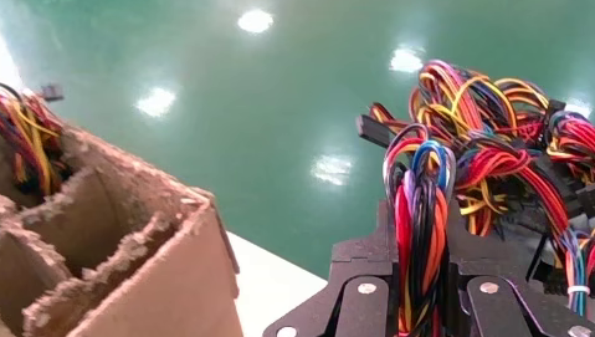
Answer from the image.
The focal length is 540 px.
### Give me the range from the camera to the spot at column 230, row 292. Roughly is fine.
It's roughly 0.56 m from the lens.

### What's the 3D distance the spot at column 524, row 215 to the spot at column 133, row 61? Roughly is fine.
They're about 2.31 m apart.

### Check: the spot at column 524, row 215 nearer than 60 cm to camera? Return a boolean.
true

